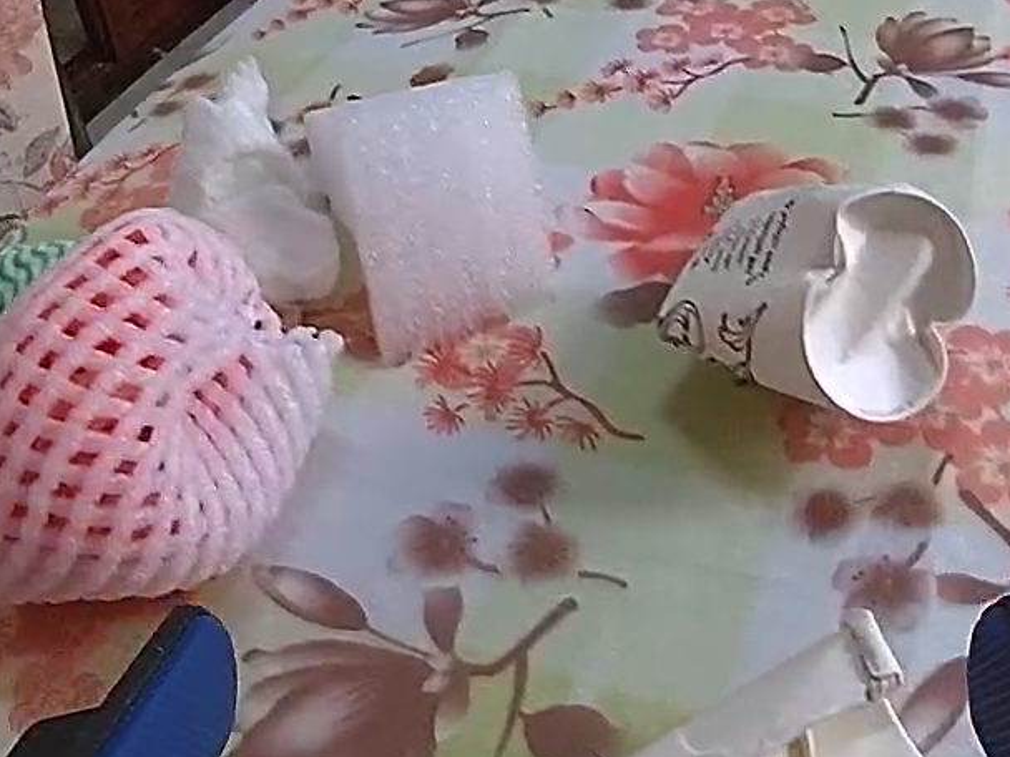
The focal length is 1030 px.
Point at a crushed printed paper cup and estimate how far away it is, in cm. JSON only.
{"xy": [824, 296], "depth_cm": 20.7}
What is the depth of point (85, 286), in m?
0.20
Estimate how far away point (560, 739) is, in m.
0.19
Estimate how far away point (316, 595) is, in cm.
21.9
